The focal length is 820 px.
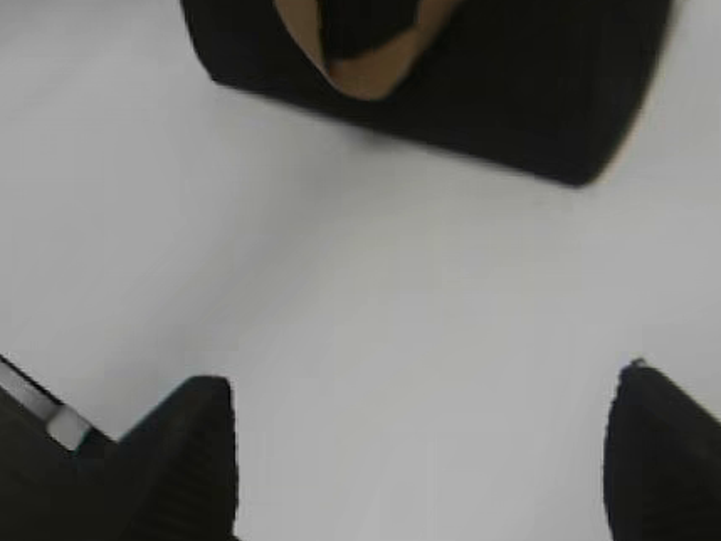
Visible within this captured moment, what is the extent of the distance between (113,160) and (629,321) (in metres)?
0.288

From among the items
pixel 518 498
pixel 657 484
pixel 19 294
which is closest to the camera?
pixel 657 484

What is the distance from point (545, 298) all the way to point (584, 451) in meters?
0.075

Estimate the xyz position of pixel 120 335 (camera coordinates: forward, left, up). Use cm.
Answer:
(41.2, 11.5, -3.1)

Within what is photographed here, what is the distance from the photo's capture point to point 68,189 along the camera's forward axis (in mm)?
462

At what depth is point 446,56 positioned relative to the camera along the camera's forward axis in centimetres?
39.2

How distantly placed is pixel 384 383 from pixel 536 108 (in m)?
0.150

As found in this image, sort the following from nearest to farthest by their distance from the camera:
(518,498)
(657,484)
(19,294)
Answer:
(657,484)
(518,498)
(19,294)

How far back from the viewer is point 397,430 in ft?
1.195

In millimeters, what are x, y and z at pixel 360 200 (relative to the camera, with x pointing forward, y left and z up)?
(428, 0, 36)

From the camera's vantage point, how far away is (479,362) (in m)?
0.373

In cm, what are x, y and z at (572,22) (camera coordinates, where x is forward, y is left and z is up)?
(35.4, -9.2, 10.8)

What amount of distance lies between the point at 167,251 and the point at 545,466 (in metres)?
0.218

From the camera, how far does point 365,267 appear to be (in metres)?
0.408

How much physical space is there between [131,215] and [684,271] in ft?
0.924

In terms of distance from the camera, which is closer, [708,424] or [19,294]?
[708,424]

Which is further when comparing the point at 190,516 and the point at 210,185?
the point at 210,185

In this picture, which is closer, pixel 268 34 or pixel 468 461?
pixel 468 461

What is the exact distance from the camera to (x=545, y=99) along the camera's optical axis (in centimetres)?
38.6

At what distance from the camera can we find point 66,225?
0.450 metres

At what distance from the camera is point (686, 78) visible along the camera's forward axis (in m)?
0.431

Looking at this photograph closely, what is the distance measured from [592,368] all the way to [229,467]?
0.890 feet

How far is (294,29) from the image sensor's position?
40.0 cm
